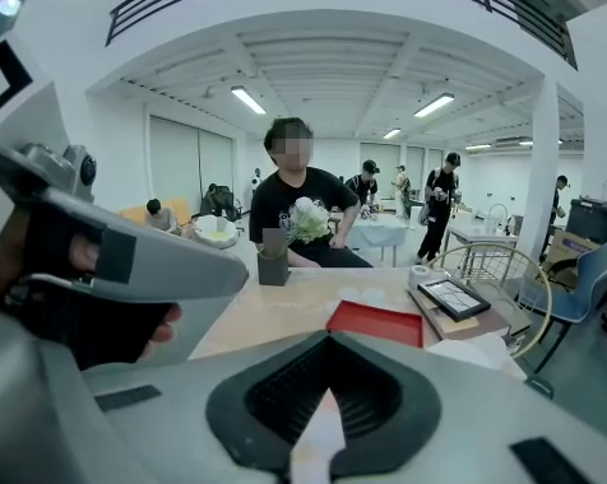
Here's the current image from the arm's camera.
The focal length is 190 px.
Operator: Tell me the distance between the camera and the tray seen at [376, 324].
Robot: 38 centimeters.
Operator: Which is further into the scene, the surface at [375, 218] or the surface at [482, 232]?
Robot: The surface at [375, 218].
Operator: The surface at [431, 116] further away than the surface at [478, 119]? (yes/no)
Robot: Yes.
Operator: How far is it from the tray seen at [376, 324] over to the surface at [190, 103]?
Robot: 459 centimeters.
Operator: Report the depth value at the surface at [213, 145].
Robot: 451 centimeters.
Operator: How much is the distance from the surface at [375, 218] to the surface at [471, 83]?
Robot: 264 centimeters.
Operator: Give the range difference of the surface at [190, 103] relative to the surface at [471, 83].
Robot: 141 centimeters.
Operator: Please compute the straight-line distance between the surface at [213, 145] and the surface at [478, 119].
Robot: 633 centimeters.
